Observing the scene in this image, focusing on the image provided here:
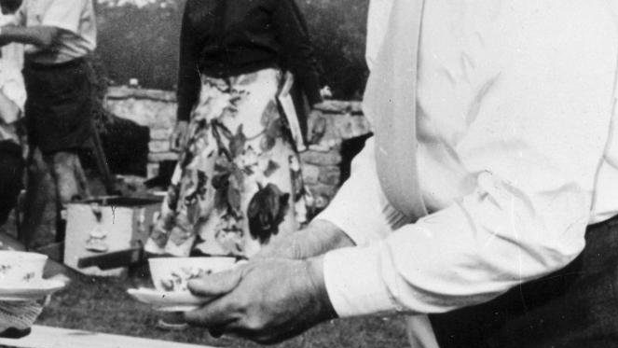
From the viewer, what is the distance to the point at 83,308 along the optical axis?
21.9ft

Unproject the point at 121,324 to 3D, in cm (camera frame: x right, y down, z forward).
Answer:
(-91, 73, 629)

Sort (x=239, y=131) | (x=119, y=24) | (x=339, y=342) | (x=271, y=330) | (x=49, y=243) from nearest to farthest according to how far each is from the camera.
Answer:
(x=271, y=330) < (x=339, y=342) < (x=239, y=131) < (x=49, y=243) < (x=119, y=24)

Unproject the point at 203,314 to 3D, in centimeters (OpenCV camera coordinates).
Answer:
(-16, 21, 194)

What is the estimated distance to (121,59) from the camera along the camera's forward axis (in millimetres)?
11858

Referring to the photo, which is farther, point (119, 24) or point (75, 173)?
point (119, 24)

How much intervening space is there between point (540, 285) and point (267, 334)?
1.31 ft

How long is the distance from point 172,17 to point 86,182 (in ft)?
10.7

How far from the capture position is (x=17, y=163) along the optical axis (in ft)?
26.5

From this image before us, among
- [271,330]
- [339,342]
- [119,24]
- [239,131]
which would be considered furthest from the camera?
[119,24]

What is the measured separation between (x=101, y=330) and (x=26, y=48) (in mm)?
2310

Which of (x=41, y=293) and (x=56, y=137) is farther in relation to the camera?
(x=56, y=137)

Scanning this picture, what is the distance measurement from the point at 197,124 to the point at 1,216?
69.0 inches

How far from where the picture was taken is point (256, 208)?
7.10 m

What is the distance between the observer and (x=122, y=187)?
9.84 meters

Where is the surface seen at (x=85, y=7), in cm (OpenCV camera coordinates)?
(-133, -99, 760)

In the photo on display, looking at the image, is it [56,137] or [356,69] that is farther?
[356,69]

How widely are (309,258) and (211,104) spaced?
5173 mm

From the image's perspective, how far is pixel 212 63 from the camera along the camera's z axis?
7.02 metres

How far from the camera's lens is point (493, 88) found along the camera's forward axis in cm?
173

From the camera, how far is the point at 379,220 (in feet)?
7.46

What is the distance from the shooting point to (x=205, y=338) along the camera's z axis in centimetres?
611

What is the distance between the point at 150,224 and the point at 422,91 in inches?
251
